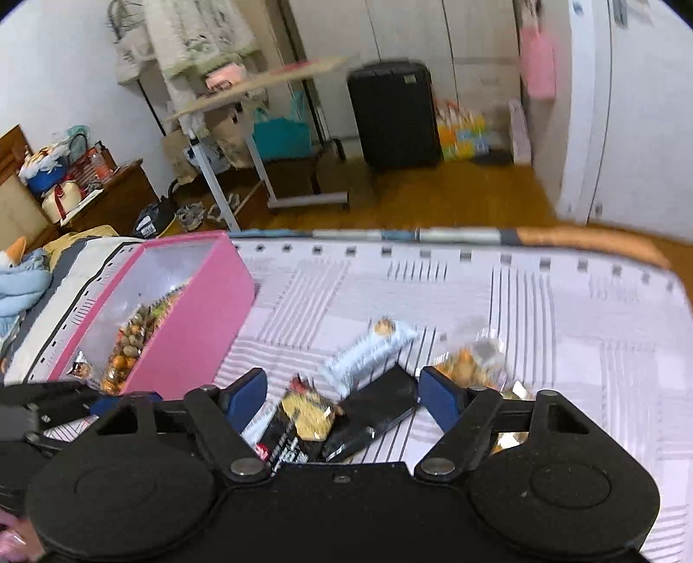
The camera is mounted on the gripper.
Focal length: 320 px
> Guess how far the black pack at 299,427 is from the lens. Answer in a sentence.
I'd say 270mm.
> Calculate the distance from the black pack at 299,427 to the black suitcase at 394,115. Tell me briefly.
Around 1387mm.
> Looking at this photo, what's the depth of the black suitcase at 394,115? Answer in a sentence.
The depth is 1257mm.
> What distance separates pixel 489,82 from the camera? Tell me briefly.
1193mm from the camera.
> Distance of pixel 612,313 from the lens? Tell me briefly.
Estimated at 280mm.
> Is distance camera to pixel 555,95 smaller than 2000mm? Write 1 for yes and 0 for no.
1
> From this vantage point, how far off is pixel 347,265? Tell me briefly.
453mm from the camera.
